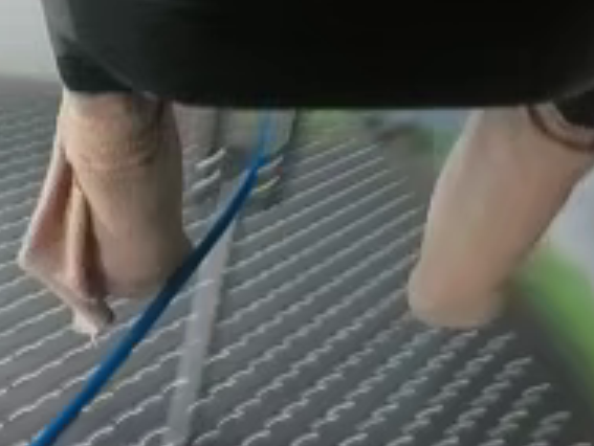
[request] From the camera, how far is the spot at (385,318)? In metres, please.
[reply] 0.478 metres
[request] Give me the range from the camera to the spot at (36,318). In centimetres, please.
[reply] 41.5 centimetres
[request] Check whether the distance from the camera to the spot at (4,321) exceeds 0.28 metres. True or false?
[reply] true
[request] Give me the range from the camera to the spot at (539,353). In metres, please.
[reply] 0.489 metres
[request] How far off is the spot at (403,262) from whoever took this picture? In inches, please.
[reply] 21.2 inches
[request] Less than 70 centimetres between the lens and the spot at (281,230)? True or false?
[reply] true
